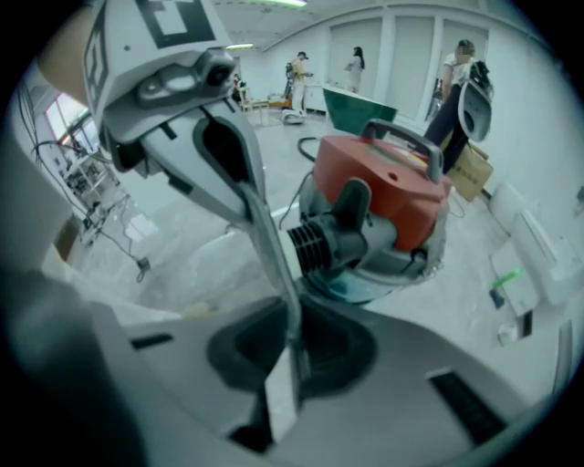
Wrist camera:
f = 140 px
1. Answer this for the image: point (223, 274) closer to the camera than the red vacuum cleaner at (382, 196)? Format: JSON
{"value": false}
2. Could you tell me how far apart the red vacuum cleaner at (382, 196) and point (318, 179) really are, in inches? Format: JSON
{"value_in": 4.0}
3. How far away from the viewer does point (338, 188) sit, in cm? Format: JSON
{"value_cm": 15.8}
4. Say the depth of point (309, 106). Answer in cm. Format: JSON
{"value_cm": 300.4}
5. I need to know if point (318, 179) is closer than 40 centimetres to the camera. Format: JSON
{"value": true}
